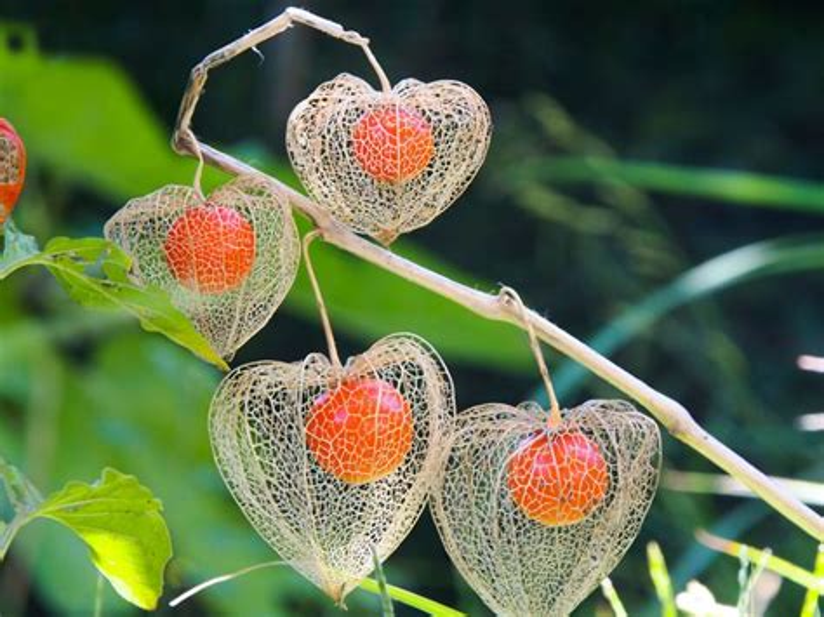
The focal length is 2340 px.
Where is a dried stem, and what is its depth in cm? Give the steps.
Position in the image: (320, 299)
Endpoints: (306, 235), (336, 367)
Size in pixels = sqrt((336 - 306)**2 + (367 - 235)**2) = 135 px
Physical size ~ 2.5 cm
Distance from the camera = focal length * physical size / size in pixels = 2340 * 2.5 / 135 = 43.3 cm
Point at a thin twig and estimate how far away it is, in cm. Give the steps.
Position in the image: (536, 355)
Endpoints: (510, 287), (560, 423)
Size in pixels = sqrt((560 - 510)**2 + (423 - 287)**2) = 145 px
Physical size ~ 2.7 cm
Distance from the camera = focal length * physical size / size in pixels = 2340 * 2.7 / 145 = 43.6 cm
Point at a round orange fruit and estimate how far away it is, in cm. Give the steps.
Position in the image: (360, 430)
Endpoints: (313, 456), (407, 404)
Size in pixels = sqrt((407 - 313)**2 + (456 - 404)**2) = 107 px
Physical size ~ 2.0 cm
Distance from the camera = focal length * physical size / size in pixels = 2340 * 2.0 / 107 = 43.7 cm
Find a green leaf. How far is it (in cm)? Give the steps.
Position in the image: (117, 532)
Endpoints: (77, 482), (162, 590)
Size in pixels = sqrt((162 - 77)**2 + (590 - 482)**2) = 137 px
Physical size ~ 2.6 cm
Distance from the camera = focal length * physical size / size in pixels = 2340 * 2.6 / 137 = 44.4 cm
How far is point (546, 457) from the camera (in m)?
0.435
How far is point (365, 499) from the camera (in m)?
0.445
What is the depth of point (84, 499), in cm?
44.6
